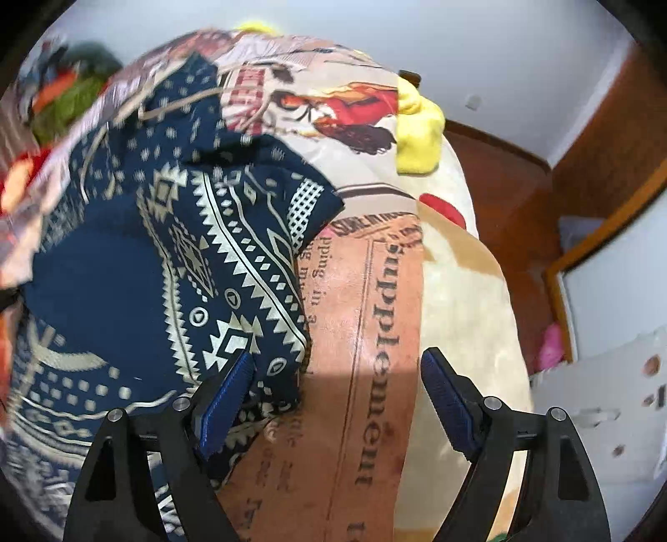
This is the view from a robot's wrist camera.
From where this photo was taken, how far away is the spot at (x=181, y=152)? I need it in centimeters. Use a full sentence.
The spot at (x=181, y=152) appears at a camera distance of 17.9 centimeters.
Which would the camera see as farther away: the spot at (x=284, y=377) or the spot at (x=280, y=227)? Use a full sentence.
Of the spot at (x=284, y=377) and the spot at (x=280, y=227), the one farther from the camera is the spot at (x=280, y=227).
Estimate how far from the lens the spot at (x=422, y=113) is. I need it in centimeters. Use a full sentence.
The distance from the camera to the spot at (x=422, y=113) is 30.8 centimeters.
Which one is closer to the lens, the spot at (x=538, y=182) or the spot at (x=440, y=425), in this image? Use a full sentence.
Weighing the spot at (x=538, y=182) against the spot at (x=440, y=425) for camera distance, the nearer is the spot at (x=440, y=425).
